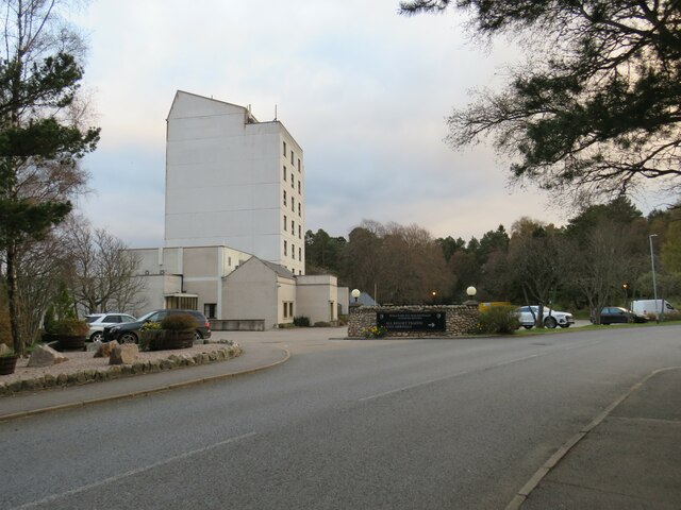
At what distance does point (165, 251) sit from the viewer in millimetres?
50812

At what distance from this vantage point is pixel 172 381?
41.9 ft

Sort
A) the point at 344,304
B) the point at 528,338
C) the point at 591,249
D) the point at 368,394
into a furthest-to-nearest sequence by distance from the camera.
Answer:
1. the point at 344,304
2. the point at 591,249
3. the point at 528,338
4. the point at 368,394

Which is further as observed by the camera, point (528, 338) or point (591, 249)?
point (591, 249)

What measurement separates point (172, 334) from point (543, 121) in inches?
610

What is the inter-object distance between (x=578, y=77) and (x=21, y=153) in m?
11.5

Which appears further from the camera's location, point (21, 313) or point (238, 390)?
point (21, 313)

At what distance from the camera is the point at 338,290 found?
69688mm

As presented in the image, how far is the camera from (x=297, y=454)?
616cm

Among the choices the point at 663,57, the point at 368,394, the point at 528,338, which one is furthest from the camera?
the point at 528,338

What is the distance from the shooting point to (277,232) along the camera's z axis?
57625 millimetres

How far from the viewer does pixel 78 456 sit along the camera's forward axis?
21.0 ft

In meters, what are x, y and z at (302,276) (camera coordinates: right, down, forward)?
(-3.88, 2.24, 55.47)

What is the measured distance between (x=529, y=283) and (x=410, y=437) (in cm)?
3979

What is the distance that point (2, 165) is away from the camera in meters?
12.4

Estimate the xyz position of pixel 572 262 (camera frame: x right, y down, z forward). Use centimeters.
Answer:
(1716, 59, 3988)

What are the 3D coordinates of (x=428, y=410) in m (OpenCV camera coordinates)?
(1.42, 2.52, 8.73)

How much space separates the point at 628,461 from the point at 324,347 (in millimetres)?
19207

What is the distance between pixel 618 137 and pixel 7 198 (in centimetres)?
1376

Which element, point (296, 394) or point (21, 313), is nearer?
point (296, 394)

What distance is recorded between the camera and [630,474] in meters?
5.37

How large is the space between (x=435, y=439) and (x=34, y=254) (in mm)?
21655

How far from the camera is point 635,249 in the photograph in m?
65.1
